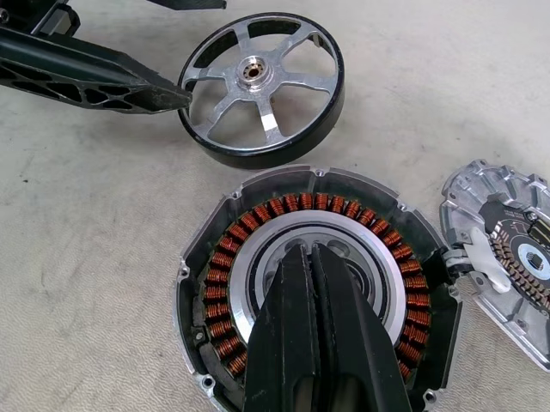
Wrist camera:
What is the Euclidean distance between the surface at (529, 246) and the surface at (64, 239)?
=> As the crow flies, the surface at (529, 246) to the surface at (64, 239) is 221 mm.
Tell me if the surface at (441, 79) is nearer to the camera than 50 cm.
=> yep
